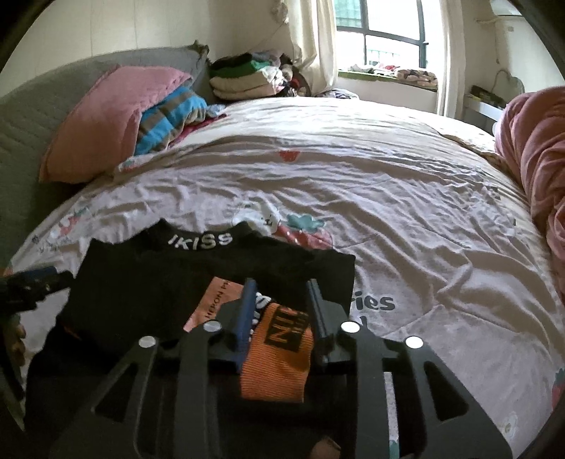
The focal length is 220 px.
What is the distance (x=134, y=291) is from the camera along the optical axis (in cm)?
21.3

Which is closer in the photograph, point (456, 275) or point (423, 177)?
point (456, 275)

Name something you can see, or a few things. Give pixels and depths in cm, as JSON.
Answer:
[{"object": "orange cuff", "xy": [279, 353], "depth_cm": 15.8}]

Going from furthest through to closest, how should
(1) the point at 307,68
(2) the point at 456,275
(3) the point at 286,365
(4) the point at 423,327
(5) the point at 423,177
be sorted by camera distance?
(1) the point at 307,68 → (5) the point at 423,177 → (2) the point at 456,275 → (4) the point at 423,327 → (3) the point at 286,365

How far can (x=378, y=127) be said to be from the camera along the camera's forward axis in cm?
69.9

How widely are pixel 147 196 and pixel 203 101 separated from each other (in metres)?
0.663

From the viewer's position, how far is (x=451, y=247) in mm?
230

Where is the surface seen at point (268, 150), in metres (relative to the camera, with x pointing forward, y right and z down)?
(0.482, -0.028, -0.189)

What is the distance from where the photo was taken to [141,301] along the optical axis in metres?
0.202

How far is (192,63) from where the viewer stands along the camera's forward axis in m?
1.135

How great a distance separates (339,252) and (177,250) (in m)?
0.208

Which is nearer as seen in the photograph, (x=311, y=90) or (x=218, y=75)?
(x=218, y=75)

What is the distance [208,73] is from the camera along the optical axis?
4.322 feet

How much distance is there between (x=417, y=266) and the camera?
0.723 feet

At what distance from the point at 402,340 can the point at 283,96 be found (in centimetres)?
178.7

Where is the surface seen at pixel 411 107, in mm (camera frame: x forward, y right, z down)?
(1955, 1581, -1515)

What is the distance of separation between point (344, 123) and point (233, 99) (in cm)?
112.9

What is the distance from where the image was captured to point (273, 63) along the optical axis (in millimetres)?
1464
